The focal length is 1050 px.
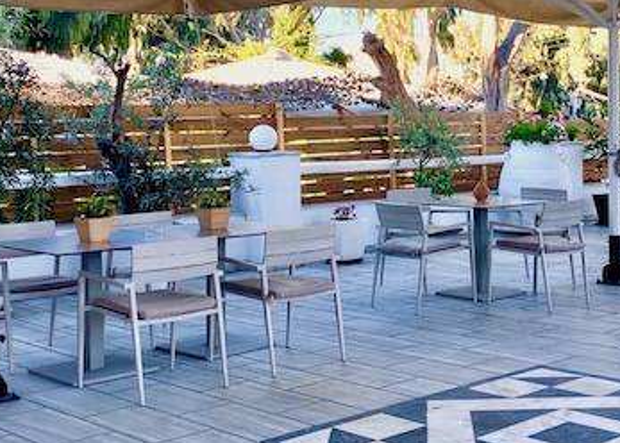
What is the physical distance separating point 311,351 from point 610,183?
263cm

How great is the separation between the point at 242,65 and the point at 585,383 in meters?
8.71

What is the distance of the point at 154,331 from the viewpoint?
6327mm

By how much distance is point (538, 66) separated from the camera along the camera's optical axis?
66.1 ft

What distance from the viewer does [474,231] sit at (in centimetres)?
681

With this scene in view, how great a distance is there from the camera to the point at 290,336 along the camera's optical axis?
582 cm

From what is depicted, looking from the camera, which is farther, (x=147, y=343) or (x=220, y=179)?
(x=220, y=179)

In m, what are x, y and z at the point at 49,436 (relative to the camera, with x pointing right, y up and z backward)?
(-0.96, -0.80, -4.19)

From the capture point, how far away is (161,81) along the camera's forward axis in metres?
9.05

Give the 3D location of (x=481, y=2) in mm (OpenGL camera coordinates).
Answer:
(1274, 1636, -7677)

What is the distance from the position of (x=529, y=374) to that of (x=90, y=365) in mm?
2087

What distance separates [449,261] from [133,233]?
4.22m

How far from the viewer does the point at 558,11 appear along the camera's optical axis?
8.33 metres

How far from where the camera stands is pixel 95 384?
4995 mm

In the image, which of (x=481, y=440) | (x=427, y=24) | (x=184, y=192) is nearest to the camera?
(x=481, y=440)

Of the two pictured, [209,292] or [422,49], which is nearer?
[209,292]

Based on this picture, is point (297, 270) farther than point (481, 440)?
Yes

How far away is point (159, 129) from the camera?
29.5ft

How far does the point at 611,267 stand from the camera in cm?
721

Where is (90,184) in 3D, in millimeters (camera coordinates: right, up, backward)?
(-1652, 292, -8312)

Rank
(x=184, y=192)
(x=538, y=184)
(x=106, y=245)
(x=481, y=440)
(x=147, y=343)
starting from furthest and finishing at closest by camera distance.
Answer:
(x=538, y=184), (x=184, y=192), (x=147, y=343), (x=106, y=245), (x=481, y=440)

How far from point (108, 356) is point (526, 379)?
7.18ft

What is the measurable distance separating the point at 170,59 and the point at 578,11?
5559 millimetres
